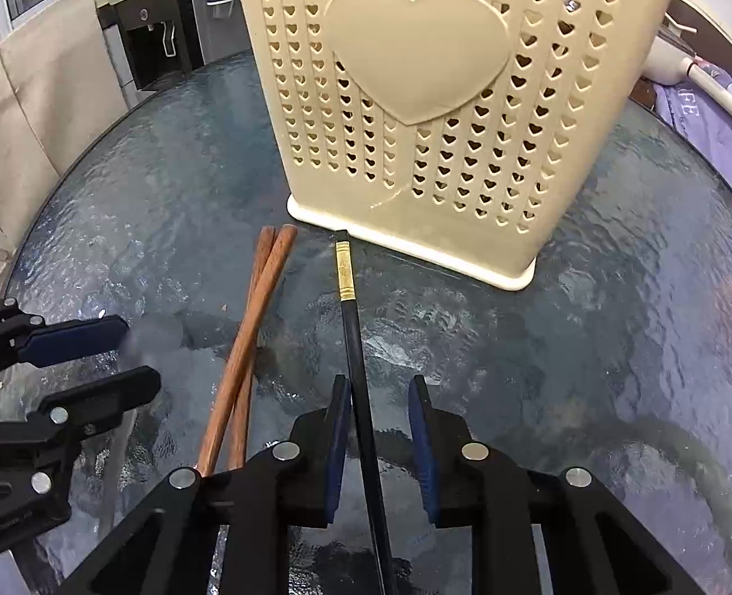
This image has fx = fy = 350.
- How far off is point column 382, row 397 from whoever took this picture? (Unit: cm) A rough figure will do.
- ~13 cm
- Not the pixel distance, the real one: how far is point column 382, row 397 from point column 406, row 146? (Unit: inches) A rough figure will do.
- ~4 in
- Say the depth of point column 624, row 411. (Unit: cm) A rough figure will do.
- ~12 cm
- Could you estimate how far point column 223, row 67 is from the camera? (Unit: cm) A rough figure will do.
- ~33 cm
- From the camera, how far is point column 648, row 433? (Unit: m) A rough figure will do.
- ~0.11 m
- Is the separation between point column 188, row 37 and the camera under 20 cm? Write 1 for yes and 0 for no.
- 0
